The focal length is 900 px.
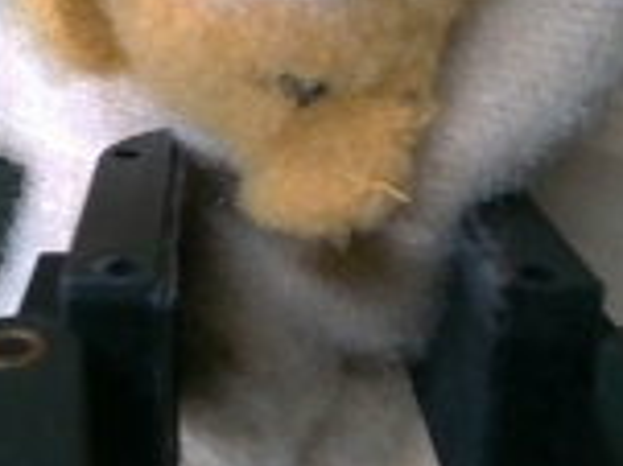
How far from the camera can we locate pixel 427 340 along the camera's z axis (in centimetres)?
8.7

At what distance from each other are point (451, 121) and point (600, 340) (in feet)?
0.07

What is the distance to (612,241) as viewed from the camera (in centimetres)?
10.2

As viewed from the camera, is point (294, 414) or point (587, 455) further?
point (294, 414)

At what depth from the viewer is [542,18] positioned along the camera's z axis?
0.08 meters

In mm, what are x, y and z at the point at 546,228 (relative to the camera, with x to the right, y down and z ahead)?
(19, -1, 78)

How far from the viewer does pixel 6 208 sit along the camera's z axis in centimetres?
10.6

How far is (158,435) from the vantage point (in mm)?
70

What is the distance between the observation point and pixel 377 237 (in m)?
0.08

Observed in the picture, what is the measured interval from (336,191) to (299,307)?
0.02 meters

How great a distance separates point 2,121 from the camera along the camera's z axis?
0.392 ft

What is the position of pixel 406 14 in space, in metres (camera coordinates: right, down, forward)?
(0.008, -0.018, 0.076)

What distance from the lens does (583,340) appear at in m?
0.07

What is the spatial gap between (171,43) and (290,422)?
4.1 cm

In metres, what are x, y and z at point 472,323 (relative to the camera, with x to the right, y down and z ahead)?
(0.013, 0.007, 0.077)

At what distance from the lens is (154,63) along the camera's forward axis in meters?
0.07

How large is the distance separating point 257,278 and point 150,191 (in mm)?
14

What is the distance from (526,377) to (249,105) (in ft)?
0.10
